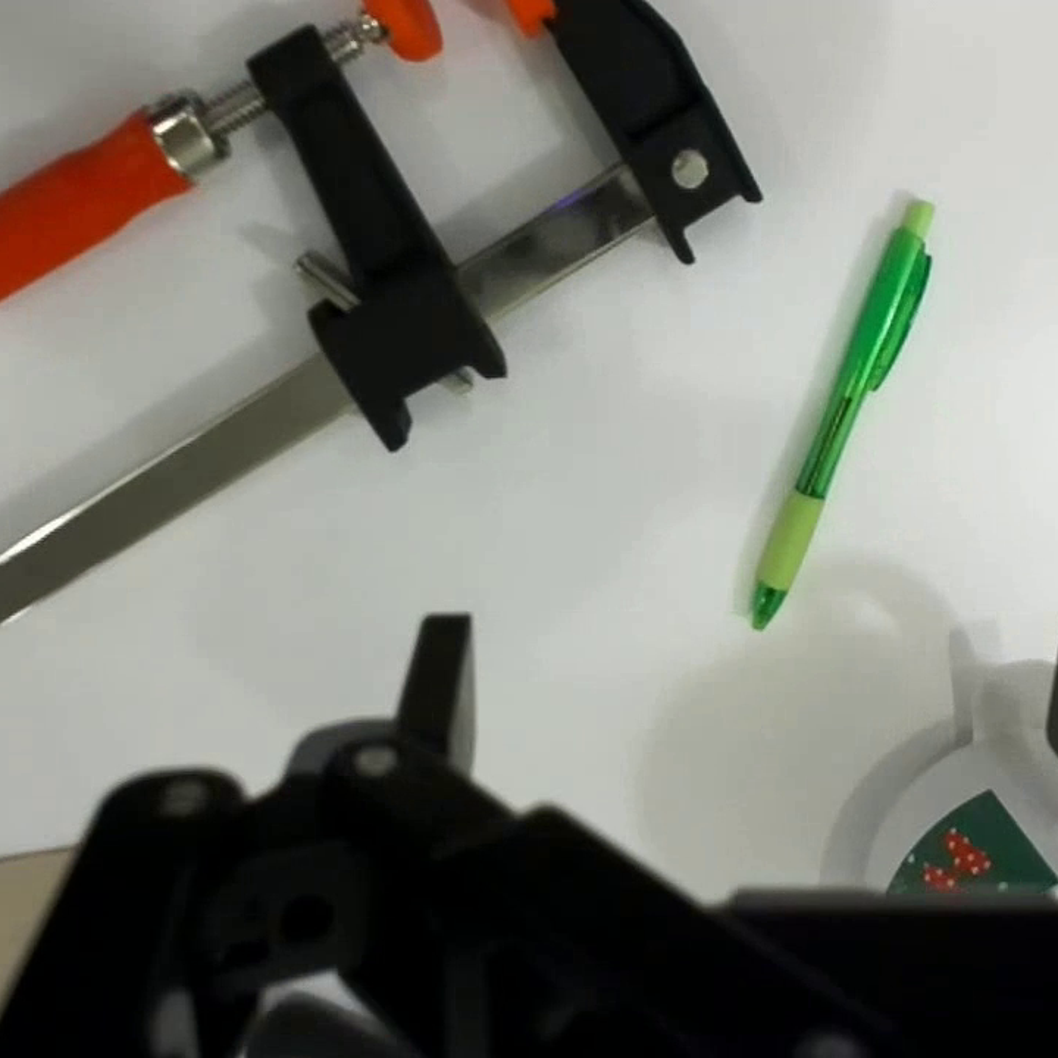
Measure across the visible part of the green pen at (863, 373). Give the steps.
True span ~ 13.3 cm
Edges: (760, 628), (931, 205)
Apparent span = sqrt((931 - 760)**2 + (628 - 205)**2) = 456 px
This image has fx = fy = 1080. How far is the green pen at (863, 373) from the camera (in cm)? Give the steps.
Depth = focal length * true span / apparent span = 1080 * 13.3 / 456 = 31.5 cm
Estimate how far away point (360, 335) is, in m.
0.283
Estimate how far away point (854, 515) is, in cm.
33.6
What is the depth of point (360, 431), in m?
0.315
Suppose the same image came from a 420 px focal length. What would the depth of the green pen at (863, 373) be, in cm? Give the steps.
Depth = focal length * true span / apparent span = 420 * 13.3 / 456 = 12.2 cm
